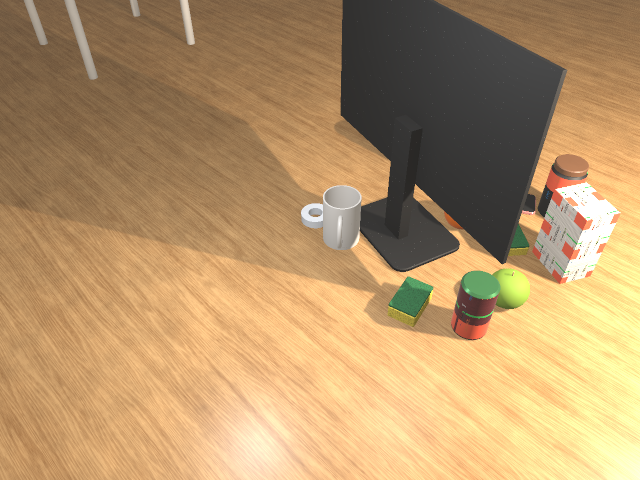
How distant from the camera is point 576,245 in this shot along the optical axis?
101.6 cm

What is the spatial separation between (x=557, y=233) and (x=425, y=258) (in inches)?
10.23

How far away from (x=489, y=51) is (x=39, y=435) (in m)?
0.910

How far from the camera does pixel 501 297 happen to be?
1.005 metres

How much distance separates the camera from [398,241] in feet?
3.842

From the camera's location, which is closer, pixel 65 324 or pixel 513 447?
pixel 513 447

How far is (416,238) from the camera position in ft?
3.864

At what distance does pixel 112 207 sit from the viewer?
4.199 ft

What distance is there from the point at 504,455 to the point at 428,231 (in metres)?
0.505

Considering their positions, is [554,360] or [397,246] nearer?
[554,360]

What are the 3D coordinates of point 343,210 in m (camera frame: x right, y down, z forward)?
(0.047, -0.059, 1.092)

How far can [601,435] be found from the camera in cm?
85.5

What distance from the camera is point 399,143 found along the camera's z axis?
3.420 feet

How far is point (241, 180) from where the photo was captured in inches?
53.28

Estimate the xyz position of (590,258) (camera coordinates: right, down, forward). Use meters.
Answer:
(0.529, 0.036, 1.060)

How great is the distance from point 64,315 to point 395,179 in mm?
700

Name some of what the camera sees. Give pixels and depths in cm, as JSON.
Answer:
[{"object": "mug", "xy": [341, 219], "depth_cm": 109.1}, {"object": "can", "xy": [475, 304], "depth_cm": 92.2}]

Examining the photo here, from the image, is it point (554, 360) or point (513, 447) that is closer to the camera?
point (513, 447)
